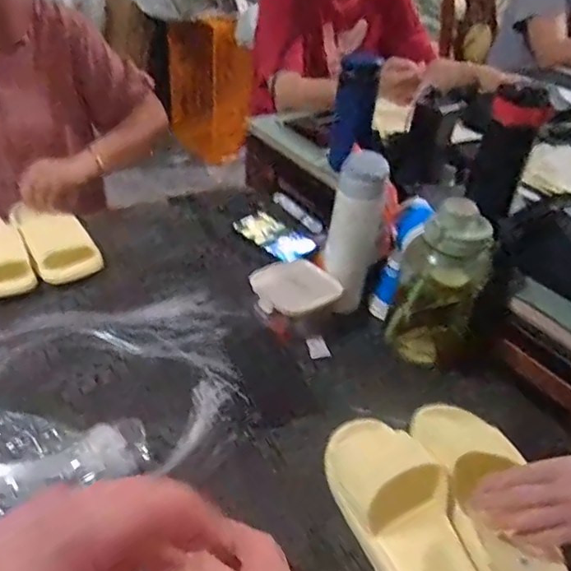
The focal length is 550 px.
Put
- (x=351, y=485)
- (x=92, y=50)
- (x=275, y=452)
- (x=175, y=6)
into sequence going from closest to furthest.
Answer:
(x=351, y=485) → (x=275, y=452) → (x=92, y=50) → (x=175, y=6)

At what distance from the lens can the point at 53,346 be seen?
72.7cm

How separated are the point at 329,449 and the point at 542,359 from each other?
305 millimetres

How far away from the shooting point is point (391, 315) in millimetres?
795

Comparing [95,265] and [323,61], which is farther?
[323,61]

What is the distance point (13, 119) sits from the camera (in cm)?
104.4

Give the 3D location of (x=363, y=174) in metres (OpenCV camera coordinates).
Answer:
(0.099, -0.144, 0.770)

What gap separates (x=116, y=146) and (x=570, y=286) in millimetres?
826

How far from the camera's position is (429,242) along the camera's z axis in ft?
2.306

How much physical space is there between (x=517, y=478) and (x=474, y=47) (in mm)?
2236

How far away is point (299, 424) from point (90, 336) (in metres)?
0.321

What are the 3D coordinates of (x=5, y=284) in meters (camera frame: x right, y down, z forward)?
(-0.433, -0.003, 0.816)

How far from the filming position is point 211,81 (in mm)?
2755

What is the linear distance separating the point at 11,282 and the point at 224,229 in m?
0.384

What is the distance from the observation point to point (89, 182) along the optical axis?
3.466 ft

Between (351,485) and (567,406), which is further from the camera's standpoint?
(567,406)

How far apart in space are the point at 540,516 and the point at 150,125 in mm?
963

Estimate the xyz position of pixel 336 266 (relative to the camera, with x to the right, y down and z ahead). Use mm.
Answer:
(74, -27, 870)

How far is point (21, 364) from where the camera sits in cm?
69.1

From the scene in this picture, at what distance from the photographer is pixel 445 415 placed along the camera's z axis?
2.211ft

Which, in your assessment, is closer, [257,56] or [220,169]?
[257,56]

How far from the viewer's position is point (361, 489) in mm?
566

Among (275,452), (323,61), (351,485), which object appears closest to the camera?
(351,485)
